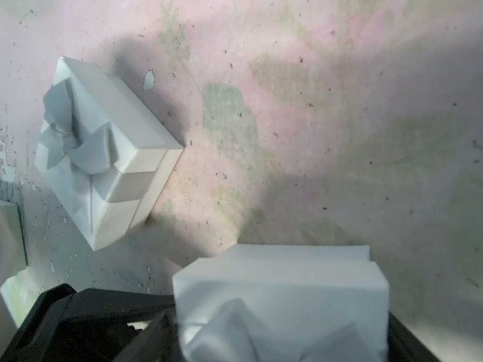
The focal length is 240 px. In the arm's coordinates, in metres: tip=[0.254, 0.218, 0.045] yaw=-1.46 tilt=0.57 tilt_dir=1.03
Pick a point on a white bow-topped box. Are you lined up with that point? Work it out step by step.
White bow-topped box: pixel (107, 153)
Going straight down, the gripper lands at: (297, 279)
Gap right in the image ≈ -0.082 m
Gap up in the image ≈ 0.059 m
Image right, in the arm's axes = (cos(yaw), sin(yaw)) = (cos(-1.46), sin(-1.46)) = (0.111, -0.994)
Image up, in the arm's axes = (-sin(yaw), cos(yaw)) = (0.994, 0.111)
Move = gap right · image right + gap up · image up = -0.082 · (0.111, -0.994) + 0.059 · (0.994, 0.111) = (0.050, 0.088) m
New position = tip + move = (0.254, 0.218) + (0.050, 0.088) = (0.304, 0.306) m
Distance to move = √(0.050² + 0.088²) = 0.101 m
Lined up (within 0.02 m)? 0.101 ≥ 0.02, so no
